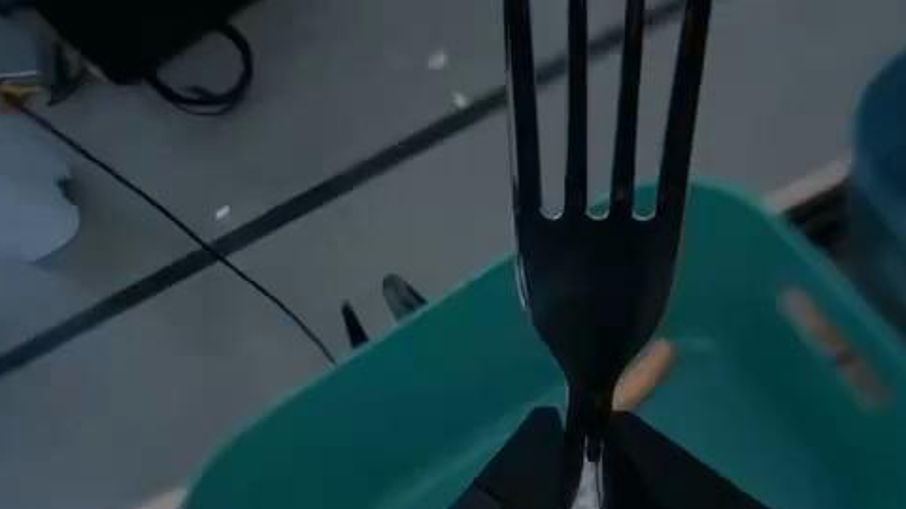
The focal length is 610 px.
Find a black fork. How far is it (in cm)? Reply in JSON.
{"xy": [595, 261], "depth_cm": 10.1}
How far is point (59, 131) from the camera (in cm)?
197.2
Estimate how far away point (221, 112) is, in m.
1.810
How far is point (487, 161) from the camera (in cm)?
151.3
